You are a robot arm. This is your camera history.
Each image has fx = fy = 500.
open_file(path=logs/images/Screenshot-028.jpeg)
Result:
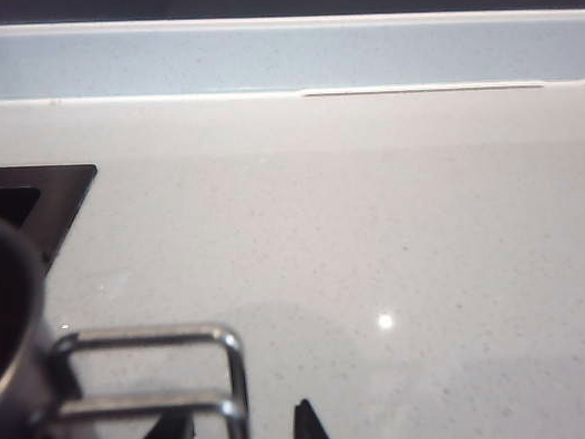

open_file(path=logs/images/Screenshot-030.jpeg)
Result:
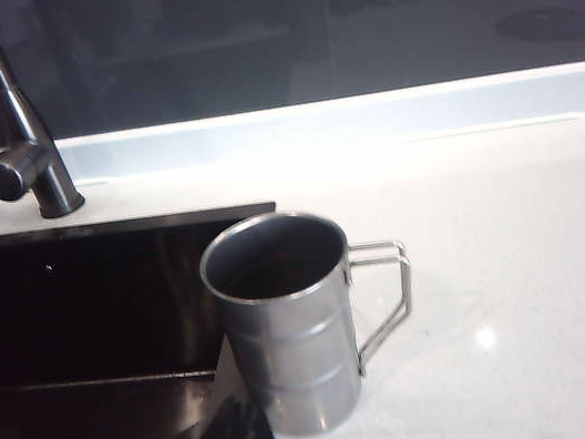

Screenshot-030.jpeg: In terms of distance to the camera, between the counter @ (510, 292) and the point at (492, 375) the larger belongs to the counter @ (510, 292).
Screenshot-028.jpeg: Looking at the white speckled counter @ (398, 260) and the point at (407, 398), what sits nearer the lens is the point at (407, 398).
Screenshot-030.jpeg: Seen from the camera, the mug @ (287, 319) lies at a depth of 231mm.
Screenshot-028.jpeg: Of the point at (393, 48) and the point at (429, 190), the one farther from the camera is the point at (393, 48).
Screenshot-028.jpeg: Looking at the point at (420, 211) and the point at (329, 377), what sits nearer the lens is the point at (329, 377).
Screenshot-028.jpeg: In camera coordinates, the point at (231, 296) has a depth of 225mm.
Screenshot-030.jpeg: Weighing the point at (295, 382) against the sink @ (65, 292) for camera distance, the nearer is the point at (295, 382).
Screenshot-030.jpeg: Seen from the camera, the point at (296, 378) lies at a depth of 254mm.
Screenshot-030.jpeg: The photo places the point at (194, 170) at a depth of 599mm.
